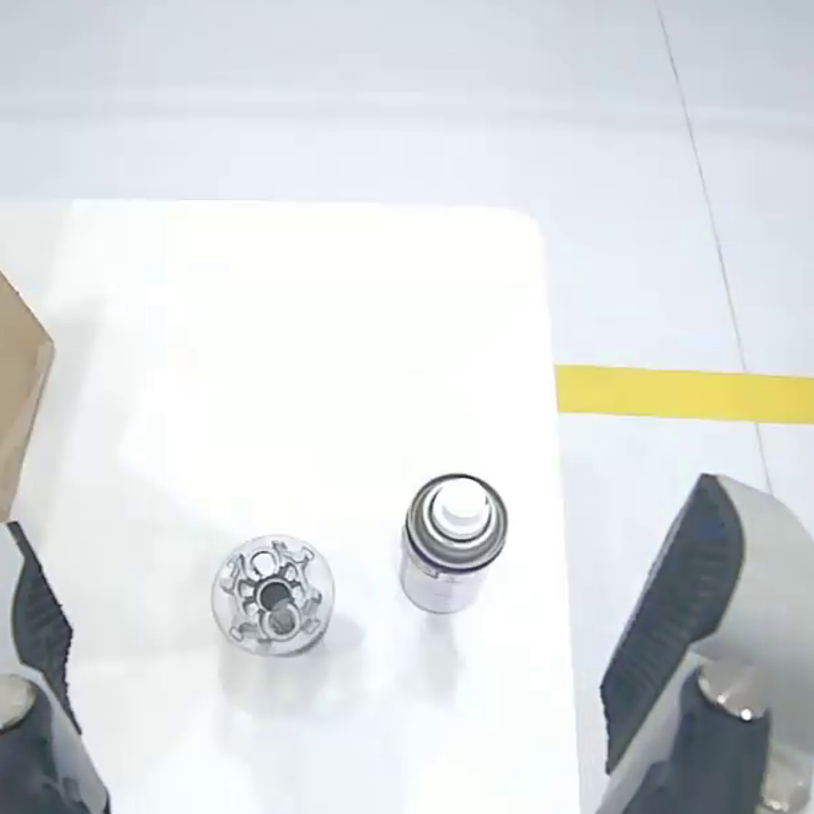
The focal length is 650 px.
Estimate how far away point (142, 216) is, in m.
0.46
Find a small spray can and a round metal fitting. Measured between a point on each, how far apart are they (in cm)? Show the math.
Small spray can: pixel (450, 543), depth ≈ 27.0 cm
Round metal fitting: pixel (270, 598), depth ≈ 30.2 cm
Difference in the image plane ≈ 8.6 cm
Depth difference = 30.2 - 27.0 = 3.2 cm
Straight-line distance = √(difference in the image plane² + depth difference²) = √(8.6² + 3.2²) = 9.2 cm
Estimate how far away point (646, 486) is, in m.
1.07
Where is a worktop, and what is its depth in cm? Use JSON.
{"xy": [298, 324], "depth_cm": 42.7}
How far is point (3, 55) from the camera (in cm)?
151.9
